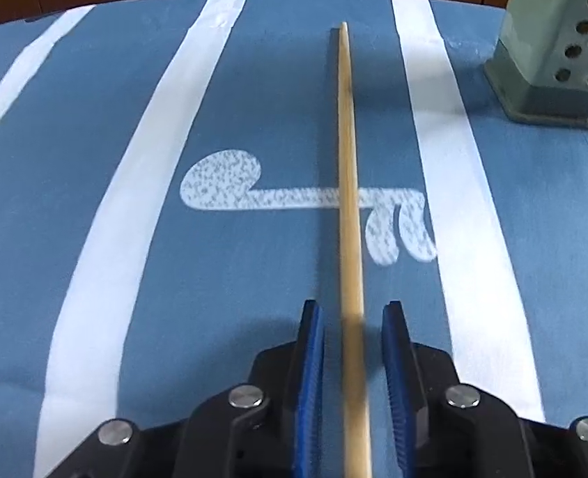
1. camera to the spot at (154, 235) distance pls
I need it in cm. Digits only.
15.7
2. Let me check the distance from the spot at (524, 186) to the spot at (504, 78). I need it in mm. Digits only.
72
